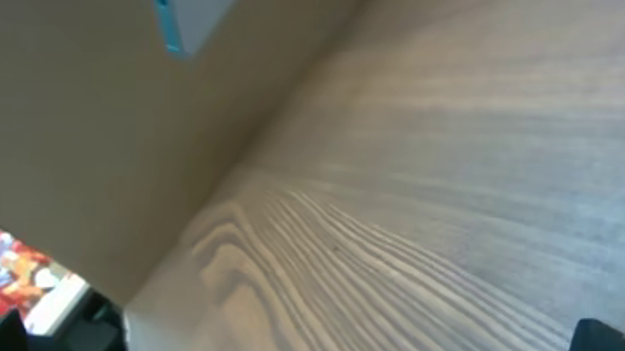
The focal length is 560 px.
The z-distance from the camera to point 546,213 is 323 millimetres.
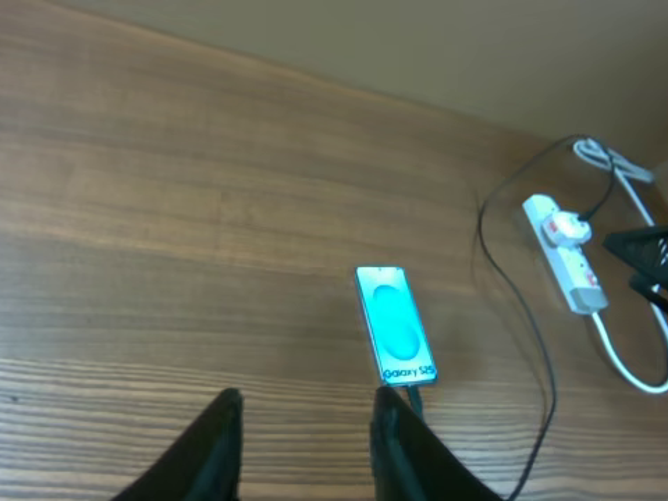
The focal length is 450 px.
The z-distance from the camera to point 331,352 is 479 millimetres.
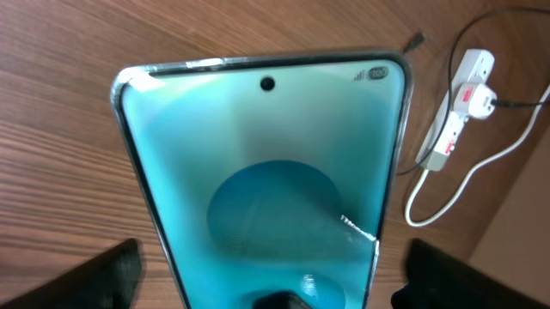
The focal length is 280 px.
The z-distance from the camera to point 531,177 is 679 millimetres.
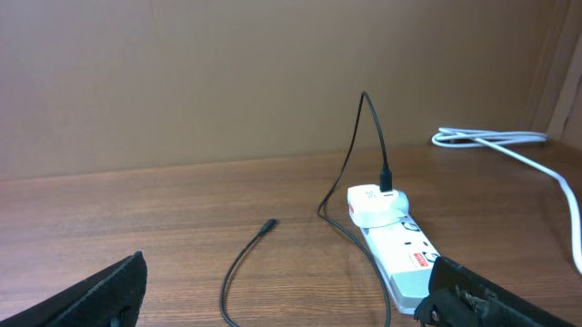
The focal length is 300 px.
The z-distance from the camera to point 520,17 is 526 millimetres.
